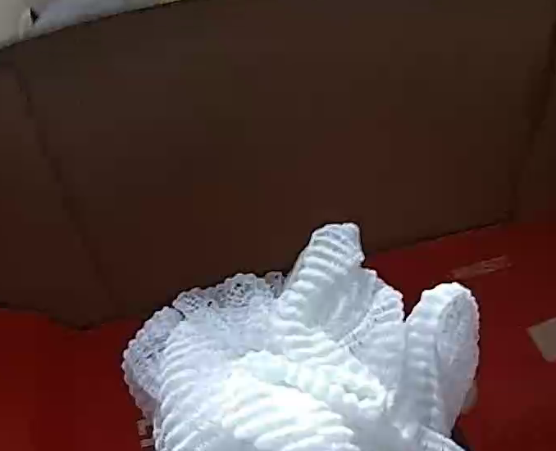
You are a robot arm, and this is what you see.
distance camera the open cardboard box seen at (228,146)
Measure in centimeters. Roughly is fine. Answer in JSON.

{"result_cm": 19}

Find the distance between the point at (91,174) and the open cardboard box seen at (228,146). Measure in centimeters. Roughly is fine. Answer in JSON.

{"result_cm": 5}

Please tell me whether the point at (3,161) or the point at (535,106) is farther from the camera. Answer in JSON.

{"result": "point at (535,106)"}

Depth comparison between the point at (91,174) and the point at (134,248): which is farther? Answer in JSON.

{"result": "point at (134,248)"}

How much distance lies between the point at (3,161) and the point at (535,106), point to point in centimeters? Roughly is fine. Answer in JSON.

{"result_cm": 22}

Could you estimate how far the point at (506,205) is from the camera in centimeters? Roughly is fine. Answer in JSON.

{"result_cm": 25}

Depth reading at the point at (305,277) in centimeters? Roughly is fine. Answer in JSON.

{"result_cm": 11}

